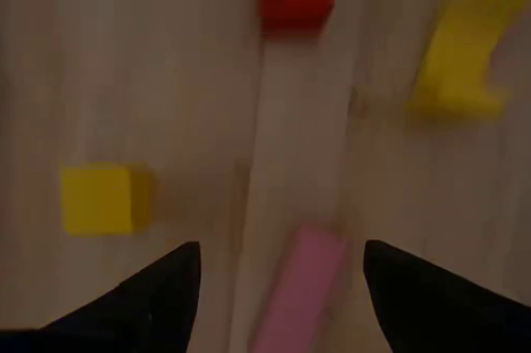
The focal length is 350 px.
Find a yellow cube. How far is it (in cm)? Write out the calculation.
Location: (101, 199)
Endpoints: (62, 198), (153, 198)
Size in the image = 153 − 62 = 91 px
Physical size ≈ 4.3 cm
Distance = focal length × physical size ÷ size in the image = 350 × 4.3 ÷ 91 = 16.5 cm
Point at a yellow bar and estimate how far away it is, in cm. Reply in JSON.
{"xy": [458, 59], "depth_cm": 16.4}
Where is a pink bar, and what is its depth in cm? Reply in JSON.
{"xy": [294, 292], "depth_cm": 17.5}
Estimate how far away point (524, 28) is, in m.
0.18
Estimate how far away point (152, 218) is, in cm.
18.3
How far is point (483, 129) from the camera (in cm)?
18.3
